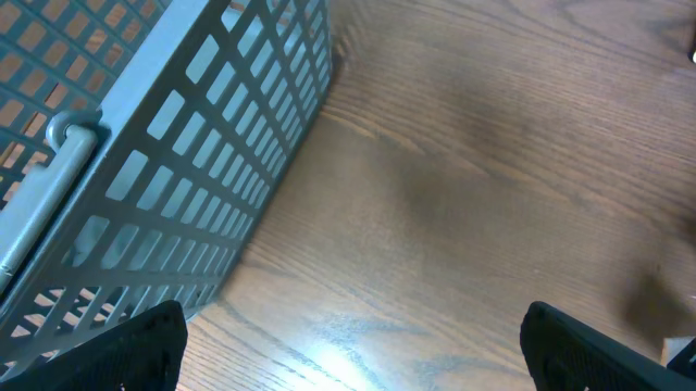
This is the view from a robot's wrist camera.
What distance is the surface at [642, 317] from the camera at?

0.338m

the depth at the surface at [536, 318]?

0.088m

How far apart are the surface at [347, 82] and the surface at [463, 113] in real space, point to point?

0.148m

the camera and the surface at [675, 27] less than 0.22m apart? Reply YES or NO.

NO

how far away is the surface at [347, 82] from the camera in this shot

0.444m

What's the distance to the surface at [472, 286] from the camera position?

0.363m

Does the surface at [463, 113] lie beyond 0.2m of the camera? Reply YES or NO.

YES

